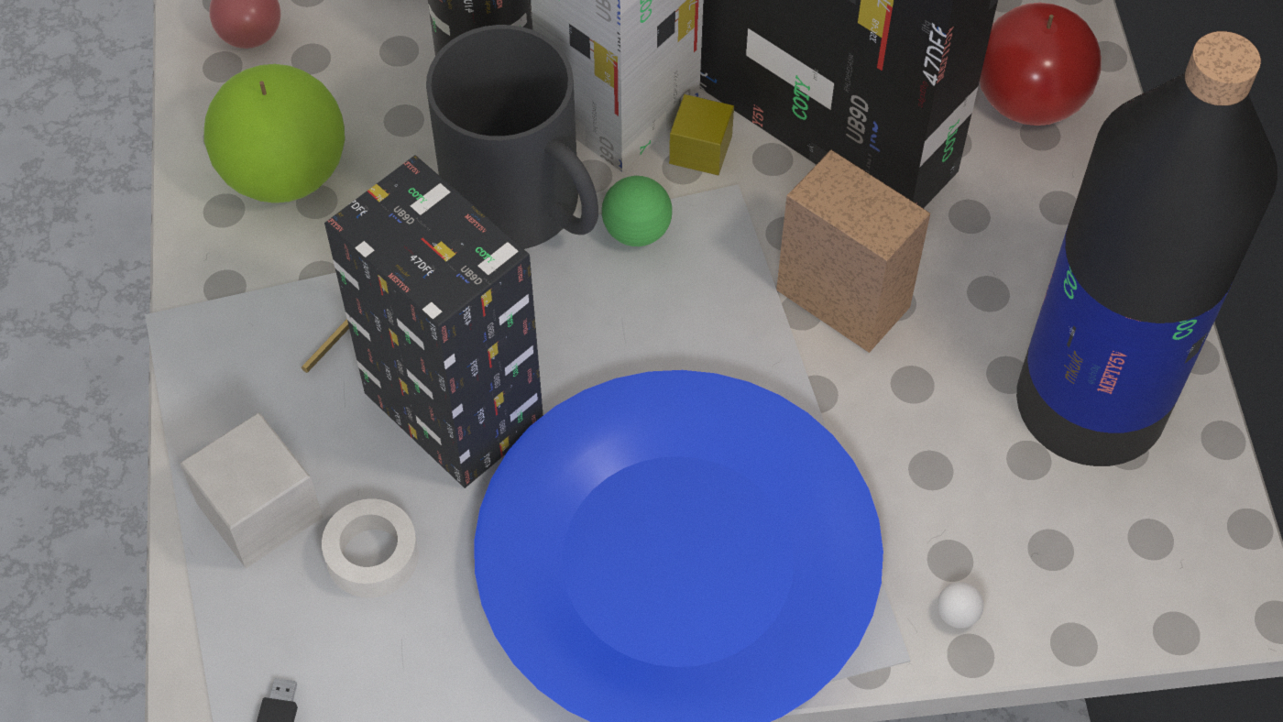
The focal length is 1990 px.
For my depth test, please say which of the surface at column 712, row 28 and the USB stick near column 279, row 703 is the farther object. surface at column 712, row 28
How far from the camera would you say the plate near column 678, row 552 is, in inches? 43.6
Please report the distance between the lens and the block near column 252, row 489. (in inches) 42.3
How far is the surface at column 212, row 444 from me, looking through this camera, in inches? 42.9
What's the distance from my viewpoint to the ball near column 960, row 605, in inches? 42.2
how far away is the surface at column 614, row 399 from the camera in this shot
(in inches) 45.0
